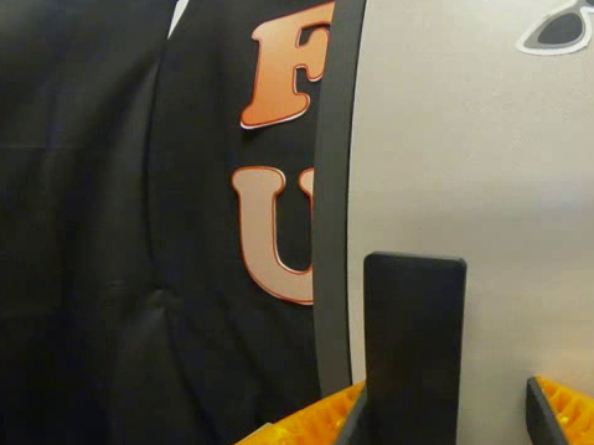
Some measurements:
What's the distance from my viewpoint to the spot at pixel (x=277, y=270)? Answer: 68.5 centimeters.
How far is the spot at pixel (x=185, y=207) from where the picture was taken? Answer: 81.9 centimeters.
What depth does the camera see the spot at pixel (x=203, y=198) at? Answer: 78.5 centimeters.
Tell me the distance between the camera and the spot at pixel (x=154, y=409). Answer: 81.5 centimeters.
Which sits further from the lens, the spot at pixel (x=287, y=383) or the spot at pixel (x=120, y=161)? Answer: The spot at pixel (x=120, y=161).
Based on this photo, what's the distance between the spot at pixel (x=239, y=210) and the spot at pixel (x=203, y=198)? Answer: 10.2 centimeters.
How far away does the spot at pixel (x=239, y=210) sit from the point where this was shot? Answer: 72.9 centimeters.
